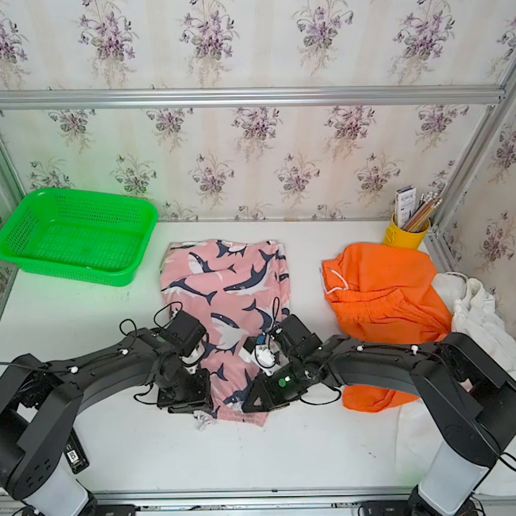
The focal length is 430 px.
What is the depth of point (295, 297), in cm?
107.3
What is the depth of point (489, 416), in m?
0.48
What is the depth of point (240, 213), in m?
1.26
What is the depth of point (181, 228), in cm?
126.2
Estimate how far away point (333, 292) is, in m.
1.03
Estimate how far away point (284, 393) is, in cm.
79.4
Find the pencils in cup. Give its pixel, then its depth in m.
(413, 212), 1.090 m
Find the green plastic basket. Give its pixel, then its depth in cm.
(88, 237), 118.7 cm
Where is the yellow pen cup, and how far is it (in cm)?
(394, 235), 108.3 cm
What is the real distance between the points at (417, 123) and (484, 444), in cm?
82.5
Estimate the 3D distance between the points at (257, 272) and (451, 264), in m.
0.56
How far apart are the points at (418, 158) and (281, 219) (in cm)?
39.5
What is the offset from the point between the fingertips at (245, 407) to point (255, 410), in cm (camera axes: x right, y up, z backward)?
1.6, 0.7, 3.6
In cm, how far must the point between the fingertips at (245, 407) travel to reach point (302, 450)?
13.5
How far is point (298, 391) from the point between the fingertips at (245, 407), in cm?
13.8
